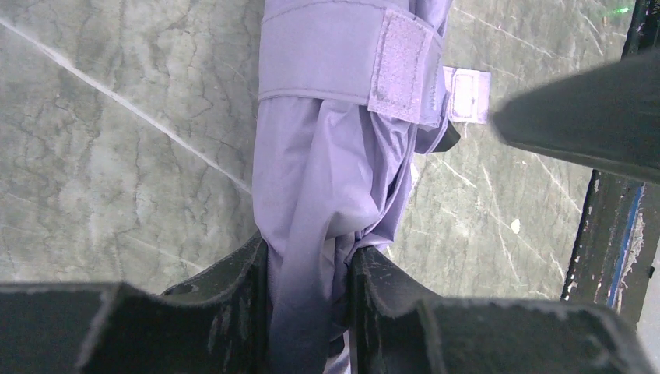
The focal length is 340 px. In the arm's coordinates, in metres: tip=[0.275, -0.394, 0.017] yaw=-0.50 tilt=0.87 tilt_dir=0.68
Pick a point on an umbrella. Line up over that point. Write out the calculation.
Umbrella: at (335, 156)
Spot straight below the gripper: (303, 221)
Offset right in the picture ≈ -0.014 m, after correcting for the viewing angle (in raw pixels, the point is right of the landing spot)
Offset up in the picture ≈ 0.032 m
Picture right, in the arm's axes = (cos(yaw), sin(yaw)) = (cos(-0.50), sin(-0.50)) = (0.878, -0.479)
Picture up, in the arm's axes = (-sin(yaw), cos(yaw)) = (0.479, 0.878)
Move = offset right × picture right + offset up × picture up = -0.014 × (0.878, -0.479) + 0.032 × (0.479, 0.878) = (0.003, 0.035) m
Target = tip + move = (0.275, -0.394) + (0.003, 0.035) = (0.278, -0.359) m
Distance to move = √(0.003² + 0.035²) = 0.035 m
Lined up to begin with (within 0.02 m)? 0.035 ≥ 0.02, so no
